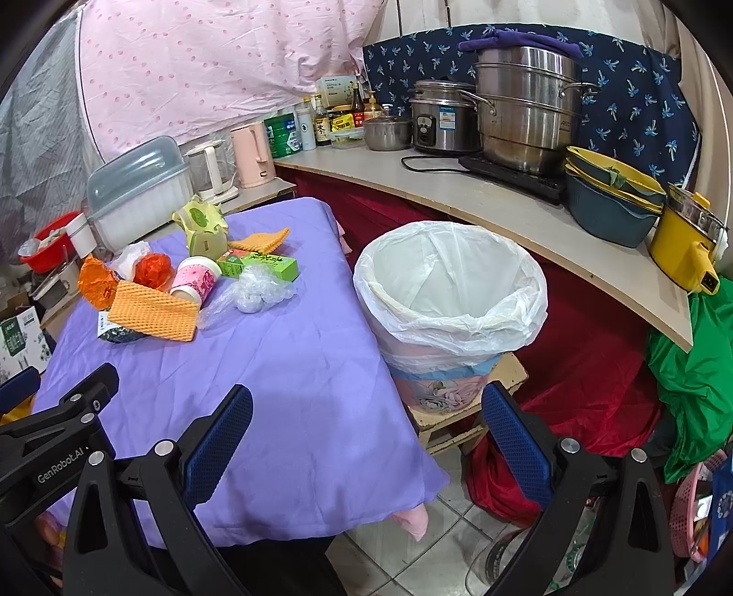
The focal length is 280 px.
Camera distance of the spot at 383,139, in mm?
866 millimetres from the camera.

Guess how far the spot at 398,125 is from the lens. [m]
I'd say 0.829 metres.

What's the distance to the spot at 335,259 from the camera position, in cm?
About 45.0 centimetres.

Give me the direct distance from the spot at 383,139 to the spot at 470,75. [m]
Straight line: 0.437 metres.

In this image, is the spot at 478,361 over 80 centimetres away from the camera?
Nope

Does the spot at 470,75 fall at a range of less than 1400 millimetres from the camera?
Yep

